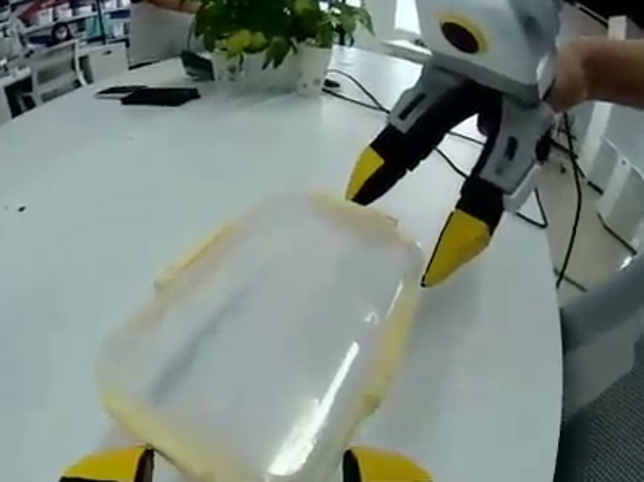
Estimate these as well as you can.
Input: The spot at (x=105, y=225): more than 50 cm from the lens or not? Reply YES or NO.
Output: NO.
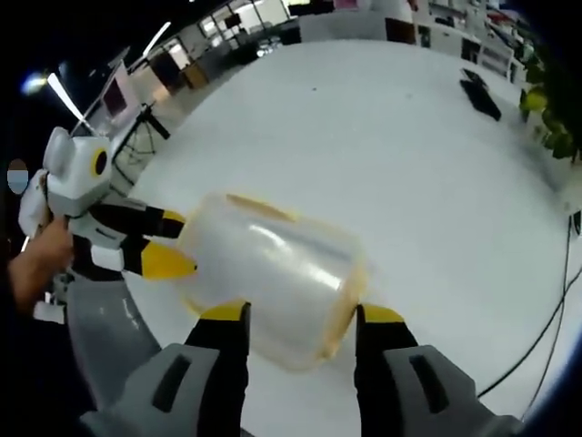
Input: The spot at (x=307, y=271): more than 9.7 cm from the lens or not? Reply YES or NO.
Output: YES.
